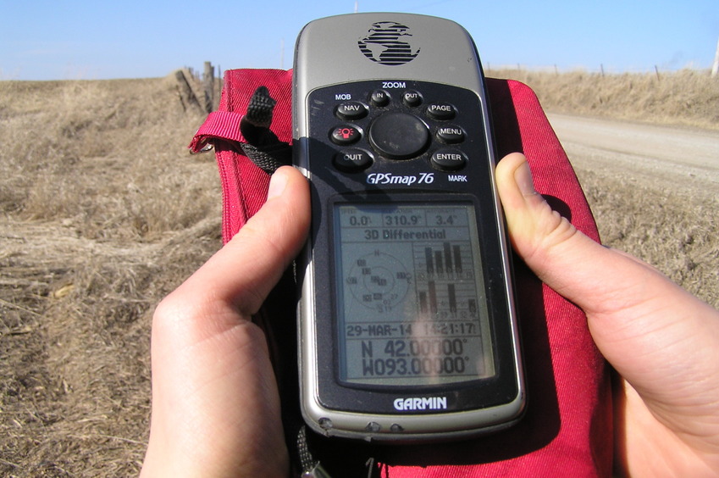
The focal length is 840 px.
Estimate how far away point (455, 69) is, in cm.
31.4
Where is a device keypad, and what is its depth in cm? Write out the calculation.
Pixel: (397, 125)
Endpoints: (314, 120), (480, 130)
Apparent size = √((480 − 314)² + (130 − 120)²) = 166 px
True size ≈ 5.9 cm
Distance = focal length × true size / apparent size = 840 × 5.9 / 166 = 29.9 cm
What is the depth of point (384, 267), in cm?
28.6
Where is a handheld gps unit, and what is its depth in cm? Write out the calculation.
Pixel: (401, 236)
Endpoints: (381, 13), (422, 440)
Apparent size = √((422 − 381)² + (440 − 13)²) = 429 px
True size ≈ 14.7 cm
Distance = focal length × true size / apparent size = 840 × 14.7 / 429 = 28.8 cm
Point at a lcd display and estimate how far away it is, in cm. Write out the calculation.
Pixel: (411, 294)
Endpoints: (394, 204), (428, 384)
Apparent size = √((428 − 394)² + (384 − 204)²) = 183 px
True size ≈ 6.1 cm
Distance = focal length × true size / apparent size = 840 × 6.1 / 183 = 28.0 cm
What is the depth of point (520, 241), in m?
0.293
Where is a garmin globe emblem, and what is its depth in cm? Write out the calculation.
Pixel: (389, 44)
Endpoints: (357, 41), (418, 49)
Apparent size = √((418 − 357)² + (49 − 41)²) = 62 px
True size ≈ 2.3 cm
Distance = focal length × true size / apparent size = 840 × 2.3 / 62 = 31.2 cm
